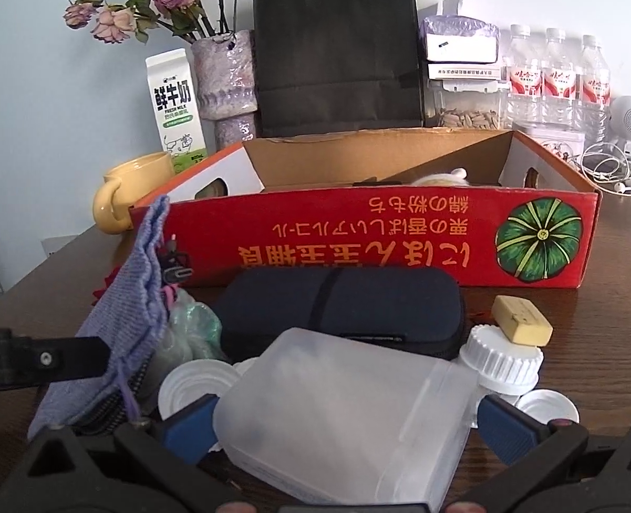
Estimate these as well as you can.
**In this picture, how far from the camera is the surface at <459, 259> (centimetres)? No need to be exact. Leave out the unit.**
23

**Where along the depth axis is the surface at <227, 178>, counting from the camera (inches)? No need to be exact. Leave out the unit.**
16

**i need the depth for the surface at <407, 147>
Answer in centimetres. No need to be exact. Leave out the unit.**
42

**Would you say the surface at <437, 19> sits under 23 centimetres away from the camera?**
no

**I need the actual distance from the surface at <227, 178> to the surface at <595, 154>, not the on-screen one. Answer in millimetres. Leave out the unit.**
522

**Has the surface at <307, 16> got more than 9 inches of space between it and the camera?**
yes

